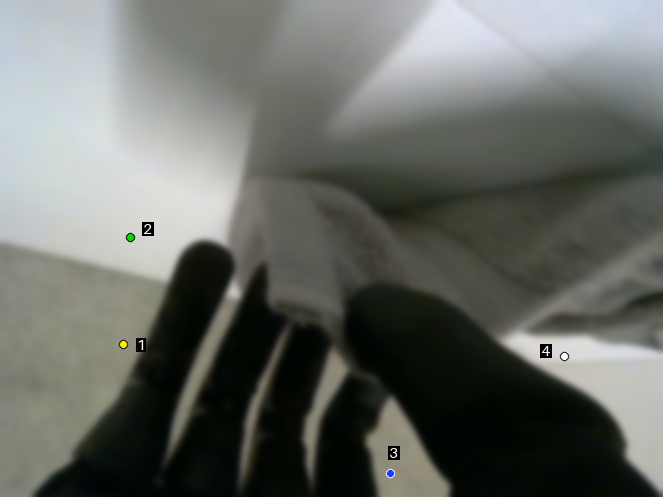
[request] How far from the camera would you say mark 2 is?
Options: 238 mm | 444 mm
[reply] 444 mm
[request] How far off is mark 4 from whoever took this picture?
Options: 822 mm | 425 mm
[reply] 822 mm
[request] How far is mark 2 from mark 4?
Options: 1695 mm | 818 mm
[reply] 818 mm
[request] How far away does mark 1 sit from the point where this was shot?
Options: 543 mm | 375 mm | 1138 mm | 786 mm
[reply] 543 mm
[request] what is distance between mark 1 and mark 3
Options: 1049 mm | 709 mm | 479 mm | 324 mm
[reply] 479 mm
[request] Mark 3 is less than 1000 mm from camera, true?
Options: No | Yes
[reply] Yes
